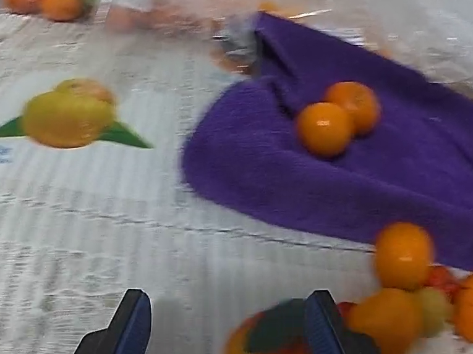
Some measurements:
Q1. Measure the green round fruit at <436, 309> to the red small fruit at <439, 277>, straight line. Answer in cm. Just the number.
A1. 2.4

